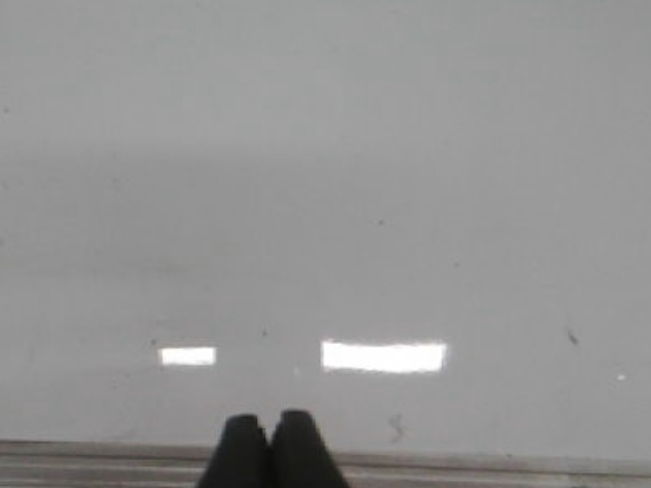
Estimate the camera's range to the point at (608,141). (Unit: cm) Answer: Close to 17.3 centimeters.
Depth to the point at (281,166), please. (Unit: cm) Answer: Its depth is about 16.8 centimeters.
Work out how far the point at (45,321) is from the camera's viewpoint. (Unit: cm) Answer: About 16.2 centimeters.
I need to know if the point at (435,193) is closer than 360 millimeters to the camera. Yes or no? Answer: Yes
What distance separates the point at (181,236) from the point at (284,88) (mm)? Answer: The distance is about 37 millimeters.
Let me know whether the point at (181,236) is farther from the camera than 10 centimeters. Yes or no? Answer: Yes
